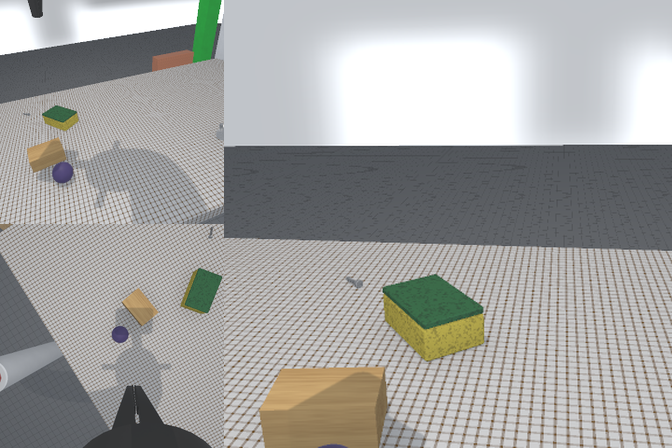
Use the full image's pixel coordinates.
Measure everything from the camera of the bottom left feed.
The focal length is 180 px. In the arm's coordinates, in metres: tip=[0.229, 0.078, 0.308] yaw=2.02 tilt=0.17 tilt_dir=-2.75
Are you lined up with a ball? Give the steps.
Ball: pixel (120, 334)
Going straight down, the gripper lands at: (124, 346)
Offset right in the image ≈ -0.013 m
Offset up in the image ≈ 0.034 m
Image right, in the arm's axes = (cos(yaw), sin(yaw)) = (cos(2.02), sin(2.02)) = (-0.434, 0.901)
Image up, in the arm's axes = (-sin(yaw), cos(yaw)) = (-0.901, -0.434)
Move = offset right * image right + offset up * image up = -0.013 * (-0.434, 0.901) + 0.034 * (-0.901, -0.434) = (-0.025, -0.026) m
Goal = tip + move = (0.229, 0.078) + (-0.025, -0.026) = (0.204, 0.052) m
Length of the move = sqrt((-0.025)^2 + (-0.026)^2) = 0.036 m
Lined up (within 0.02 m)? 0.036 >= 0.02, so no
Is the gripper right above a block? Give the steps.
Block: pixel (139, 306)
Going straight down, the gripper lands at: (124, 346)
Offset right in the image ≈ 0.034 m
Offset up in the image ≈ 0.098 m
Image right, in the arm's axes = (cos(yaw), sin(yaw)) = (cos(2.02), sin(2.02)) = (-0.434, 0.901)
Image up, in the arm's axes = (-sin(yaw), cos(yaw)) = (-0.901, -0.434)
Move = offset right * image right + offset up * image up = 0.034 * (-0.434, 0.901) + 0.098 * (-0.901, -0.434) = (-0.103, -0.012) m
Goal = tip + move = (0.229, 0.078) + (-0.103, -0.012) = (0.126, 0.066) m
Length of the move = sqrt((-0.103)^2 + (-0.012)^2) = 0.104 m
Lined up (within 0.02 m)? 0.104 >= 0.02, so no
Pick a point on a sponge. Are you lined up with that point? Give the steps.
Sponge: pixel (201, 291)
Going straight down, the gripper lands at: (124, 346)
Offset right in the image ≈ 0.178 m
Offset up in the image ≈ 0.133 m
Image right, in the arm's axes = (cos(yaw), sin(yaw)) = (cos(2.02), sin(2.02)) = (-0.434, 0.901)
Image up, in the arm's axes = (-sin(yaw), cos(yaw)) = (-0.901, -0.434)
Move = offset right * image right + offset up * image up = 0.178 * (-0.434, 0.901) + 0.133 * (-0.901, -0.434) = (-0.197, 0.103) m
Goal = tip + move = (0.229, 0.078) + (-0.197, 0.103) = (0.032, 0.181) m
Length of the move = sqrt((-0.197)^2 + 0.103^2) = 0.222 m
Lined up (within 0.02 m)? 0.222 >= 0.02, so no
